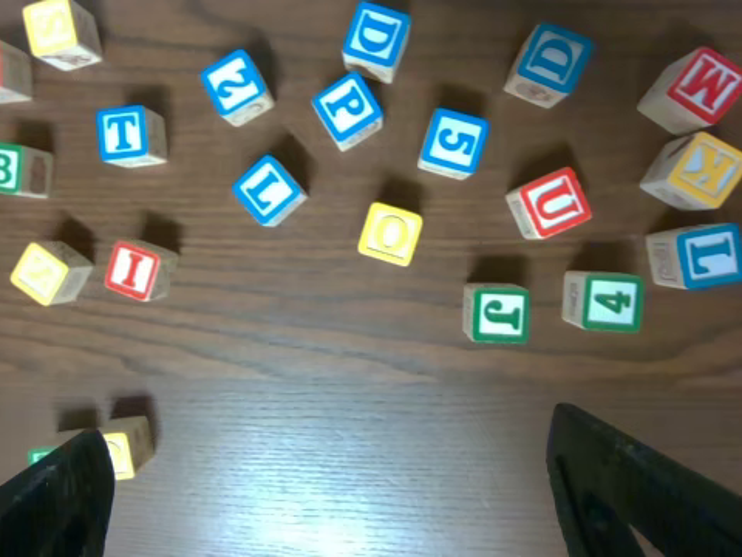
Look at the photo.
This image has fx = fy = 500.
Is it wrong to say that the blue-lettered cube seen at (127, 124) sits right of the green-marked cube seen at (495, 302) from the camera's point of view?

yes

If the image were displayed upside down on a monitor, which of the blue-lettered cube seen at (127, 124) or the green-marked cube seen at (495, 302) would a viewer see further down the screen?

the blue-lettered cube

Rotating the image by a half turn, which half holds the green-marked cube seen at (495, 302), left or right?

left

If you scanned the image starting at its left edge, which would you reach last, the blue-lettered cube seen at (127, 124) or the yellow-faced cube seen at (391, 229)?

the yellow-faced cube

